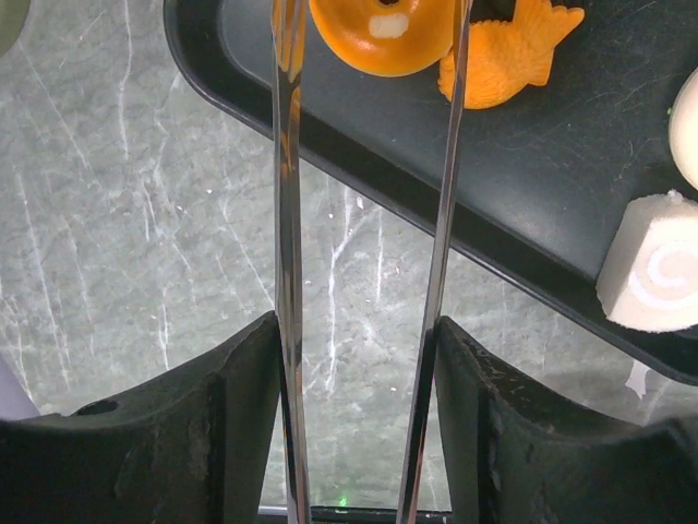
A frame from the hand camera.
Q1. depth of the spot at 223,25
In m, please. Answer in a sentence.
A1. Seen from the camera, the spot at 223,25 lies at a depth of 0.246m.

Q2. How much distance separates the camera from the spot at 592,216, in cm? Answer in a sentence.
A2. The spot at 592,216 lies at roughly 23.0cm from the camera.

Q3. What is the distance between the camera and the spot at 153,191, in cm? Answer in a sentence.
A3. Seen from the camera, the spot at 153,191 lies at a depth of 30.7cm.

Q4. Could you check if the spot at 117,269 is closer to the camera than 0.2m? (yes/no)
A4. No

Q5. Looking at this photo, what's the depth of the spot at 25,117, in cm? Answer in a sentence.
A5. Relative to the camera, the spot at 25,117 sits at a depth of 31.3cm.

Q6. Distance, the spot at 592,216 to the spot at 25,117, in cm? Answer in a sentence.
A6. The vector from the spot at 592,216 to the spot at 25,117 has a length of 34.7cm.

